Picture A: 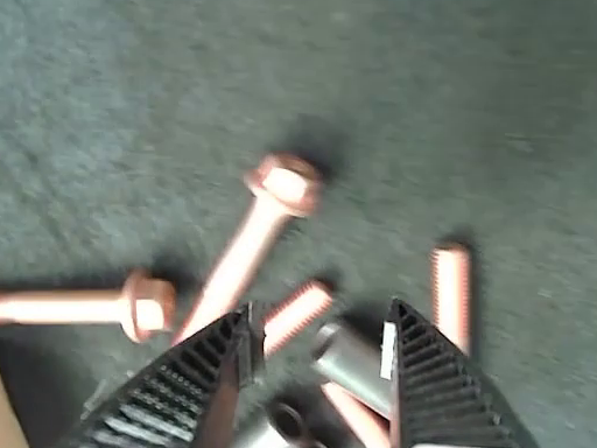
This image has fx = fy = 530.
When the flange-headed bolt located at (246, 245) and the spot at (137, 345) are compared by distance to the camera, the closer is the flange-headed bolt located at (246, 245).
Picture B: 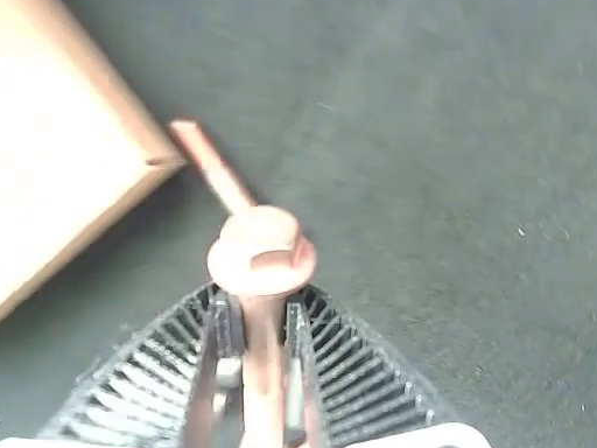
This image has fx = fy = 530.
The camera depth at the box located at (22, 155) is 11.2 in.
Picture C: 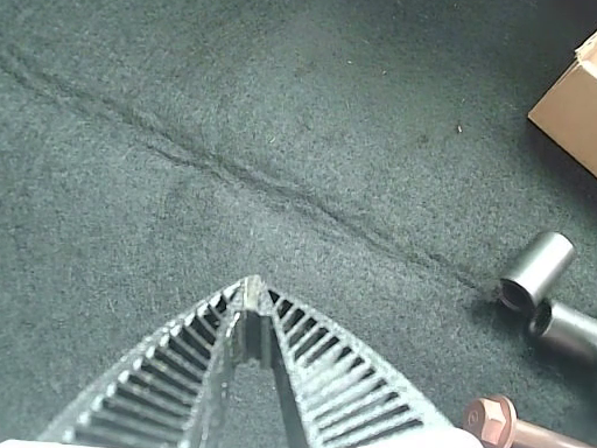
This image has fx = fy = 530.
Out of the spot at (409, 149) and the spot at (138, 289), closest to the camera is the spot at (138, 289).
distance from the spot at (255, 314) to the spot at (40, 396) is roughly 6.1 in
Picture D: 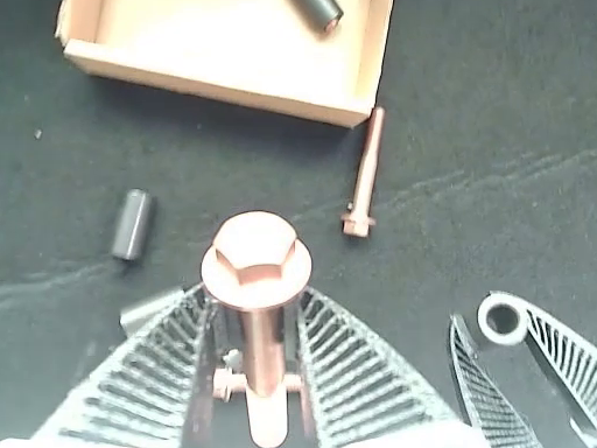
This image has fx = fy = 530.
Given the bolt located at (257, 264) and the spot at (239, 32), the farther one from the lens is the spot at (239, 32).
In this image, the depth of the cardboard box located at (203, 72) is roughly 11.9 in.
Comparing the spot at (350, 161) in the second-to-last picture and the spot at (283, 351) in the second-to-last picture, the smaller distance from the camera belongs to the spot at (283, 351) in the second-to-last picture.
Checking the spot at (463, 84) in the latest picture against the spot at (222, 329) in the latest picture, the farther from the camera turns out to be the spot at (463, 84) in the latest picture.
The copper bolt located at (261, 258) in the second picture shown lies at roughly 4.6 in from the camera.
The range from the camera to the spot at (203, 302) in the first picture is 7.1 in.
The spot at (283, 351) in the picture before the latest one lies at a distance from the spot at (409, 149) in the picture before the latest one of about 9.3 in.
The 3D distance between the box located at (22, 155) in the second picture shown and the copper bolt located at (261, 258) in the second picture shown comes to 8.8 in.
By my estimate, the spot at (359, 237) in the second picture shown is 9.9 in from the camera.
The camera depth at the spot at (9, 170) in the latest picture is 12.7 in.
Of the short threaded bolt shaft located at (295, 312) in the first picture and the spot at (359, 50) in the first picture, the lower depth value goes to the spot at (359, 50) in the first picture.
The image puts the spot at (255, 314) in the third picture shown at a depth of 4.8 in.
